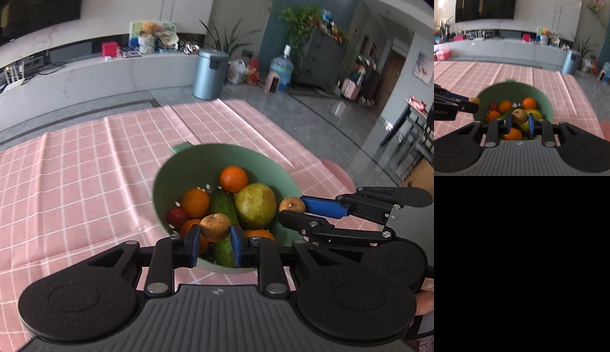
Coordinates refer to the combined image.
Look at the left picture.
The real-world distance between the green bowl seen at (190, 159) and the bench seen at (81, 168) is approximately 22 cm.
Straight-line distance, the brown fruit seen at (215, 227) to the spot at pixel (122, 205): 21 cm.
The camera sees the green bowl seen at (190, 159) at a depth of 29 cm.
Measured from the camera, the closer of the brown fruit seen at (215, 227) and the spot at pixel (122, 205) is the brown fruit seen at (215, 227).
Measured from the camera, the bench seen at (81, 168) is 32 cm away.
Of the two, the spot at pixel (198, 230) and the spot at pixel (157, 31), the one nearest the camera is the spot at pixel (198, 230).
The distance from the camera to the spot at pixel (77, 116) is 112 cm.
